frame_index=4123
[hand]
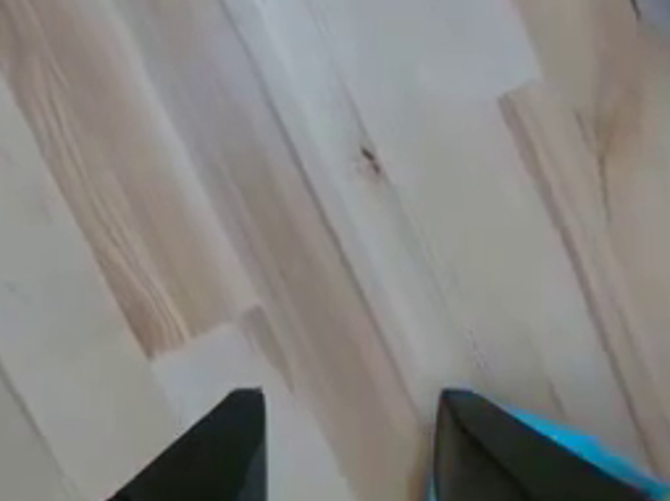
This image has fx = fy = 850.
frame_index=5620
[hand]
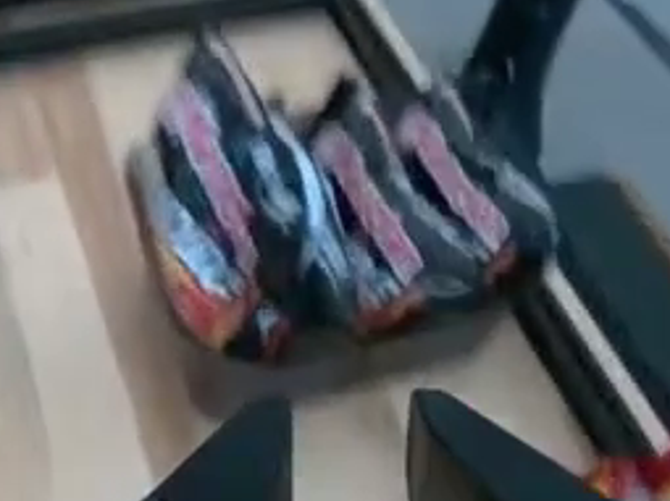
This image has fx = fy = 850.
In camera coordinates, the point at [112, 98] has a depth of 55.5 cm.
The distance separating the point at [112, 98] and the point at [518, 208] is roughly 28.1 cm.
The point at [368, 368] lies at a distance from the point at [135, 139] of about 21.4 cm.
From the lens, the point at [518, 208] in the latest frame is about 42.9 cm away.
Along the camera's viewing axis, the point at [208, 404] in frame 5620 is 43.6 cm out.
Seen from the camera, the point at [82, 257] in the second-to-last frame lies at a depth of 28.1 cm.
